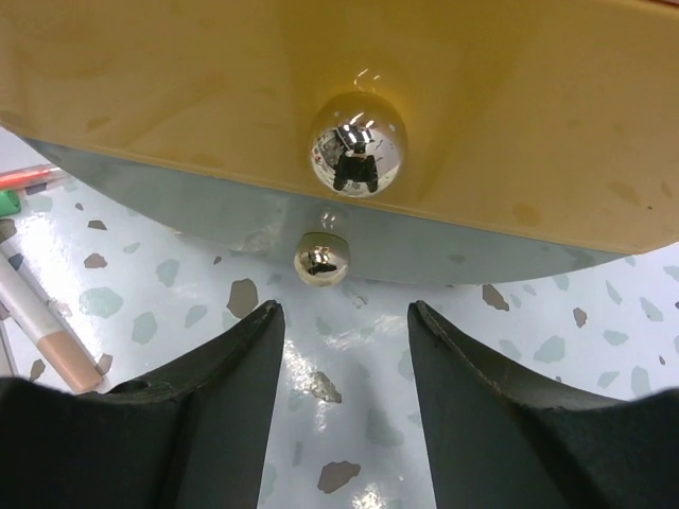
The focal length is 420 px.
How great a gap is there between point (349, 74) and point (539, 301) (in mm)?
197

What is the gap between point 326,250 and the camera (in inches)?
6.22

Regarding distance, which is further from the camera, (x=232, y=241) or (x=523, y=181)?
(x=232, y=241)

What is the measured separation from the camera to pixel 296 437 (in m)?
0.198

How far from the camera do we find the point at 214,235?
17.5 centimetres

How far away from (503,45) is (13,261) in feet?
0.786

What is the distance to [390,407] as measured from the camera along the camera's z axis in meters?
0.208

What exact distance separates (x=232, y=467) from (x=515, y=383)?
0.061 m

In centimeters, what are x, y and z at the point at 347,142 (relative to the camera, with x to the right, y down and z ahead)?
(0.0, -2.5, 8.7)

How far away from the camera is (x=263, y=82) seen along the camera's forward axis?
94 mm

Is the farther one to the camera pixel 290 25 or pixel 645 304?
pixel 645 304

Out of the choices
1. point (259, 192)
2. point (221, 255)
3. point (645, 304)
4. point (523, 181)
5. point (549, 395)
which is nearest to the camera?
point (549, 395)

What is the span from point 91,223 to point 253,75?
0.173 meters

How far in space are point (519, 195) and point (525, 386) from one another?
0.062 metres

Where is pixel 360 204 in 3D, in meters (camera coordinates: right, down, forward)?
(0.004, -0.018, 0.134)

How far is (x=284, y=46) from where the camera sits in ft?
0.281

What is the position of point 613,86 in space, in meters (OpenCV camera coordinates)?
(0.055, -0.036, 0.086)

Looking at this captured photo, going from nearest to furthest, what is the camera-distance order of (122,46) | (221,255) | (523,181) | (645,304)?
(122,46) < (523,181) < (221,255) < (645,304)

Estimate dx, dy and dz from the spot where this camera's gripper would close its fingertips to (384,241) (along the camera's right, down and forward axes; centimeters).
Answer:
(1.5, -2.5, 0.5)

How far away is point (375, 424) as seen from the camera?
0.204 metres

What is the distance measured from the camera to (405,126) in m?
0.100

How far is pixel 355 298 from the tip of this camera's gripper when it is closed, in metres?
0.076

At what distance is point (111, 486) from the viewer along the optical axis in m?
0.050

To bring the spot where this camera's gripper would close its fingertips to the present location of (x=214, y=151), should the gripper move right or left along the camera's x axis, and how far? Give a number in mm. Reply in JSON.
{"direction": "left", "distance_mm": 36}

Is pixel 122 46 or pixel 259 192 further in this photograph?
pixel 259 192

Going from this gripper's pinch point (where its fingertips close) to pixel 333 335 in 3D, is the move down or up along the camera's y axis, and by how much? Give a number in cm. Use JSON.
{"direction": "down", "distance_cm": 2.1}

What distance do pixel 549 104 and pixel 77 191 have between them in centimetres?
23.3
